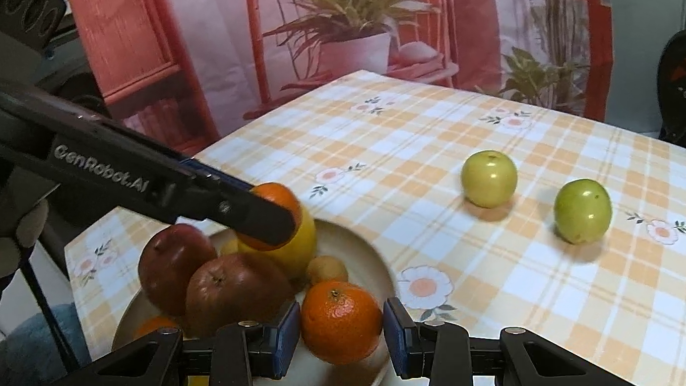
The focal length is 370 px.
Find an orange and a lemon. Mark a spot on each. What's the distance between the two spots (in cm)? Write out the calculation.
Orange: pixel (340, 315), depth ~ 13.4 cm
Lemon: pixel (290, 257), depth ~ 23.6 cm
Gap in the image plane ~ 3.4 cm
Depth gap = 23.6 - 13.4 = 10.2 cm
Straight-line distance = sqrt(gap in the image plane**2 + depth gap**2) = sqrt(3.4**2 + 10.2**2) = 10.8 cm
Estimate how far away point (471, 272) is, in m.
0.240
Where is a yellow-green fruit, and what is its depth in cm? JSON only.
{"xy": [489, 174], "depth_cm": 26.5}
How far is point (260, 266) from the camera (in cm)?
20.1
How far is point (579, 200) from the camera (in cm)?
21.6
